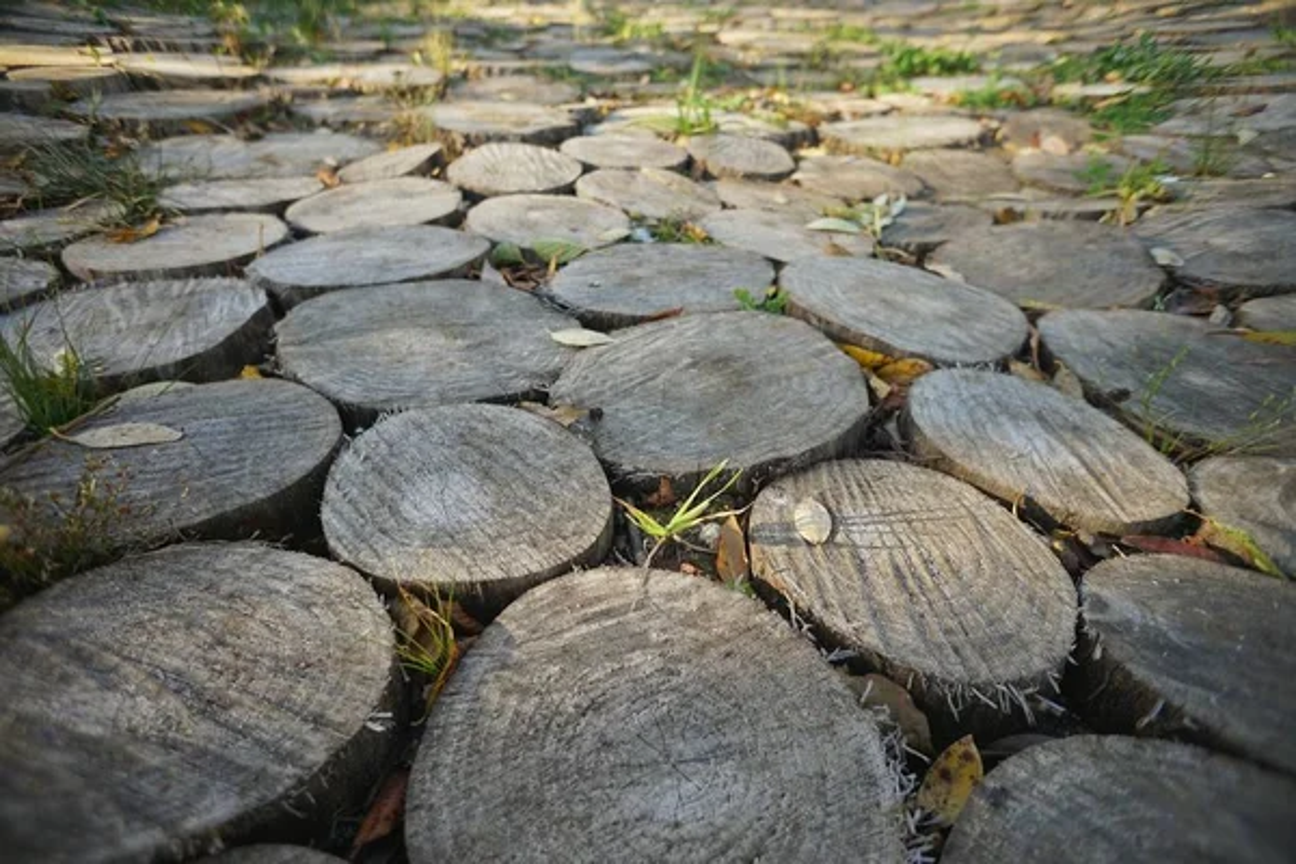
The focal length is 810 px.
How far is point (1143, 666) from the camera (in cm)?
40.2
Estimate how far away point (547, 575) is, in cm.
45.0
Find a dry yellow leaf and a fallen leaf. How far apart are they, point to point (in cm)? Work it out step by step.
Dry yellow leaf: at (951, 780), depth ≈ 39.3 cm
Fallen leaf: at (126, 435), depth ≈ 51.1 cm
Difference across the image ≈ 50.6 cm
Depth difference = 51.1 - 39.3 = 11.8 cm
Distance = sqrt(difference across the image^2 + depth difference^2) = sqrt(50.6^2 + 11.8^2) = 52.0 cm
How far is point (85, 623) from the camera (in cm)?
39.8
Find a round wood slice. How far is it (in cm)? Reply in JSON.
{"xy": [718, 396], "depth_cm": 58.2}
